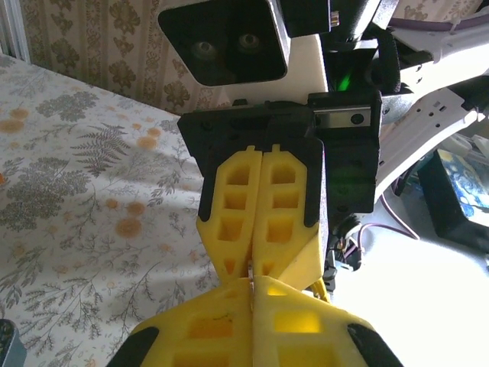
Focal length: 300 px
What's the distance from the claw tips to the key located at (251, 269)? Roughly 1.8 cm
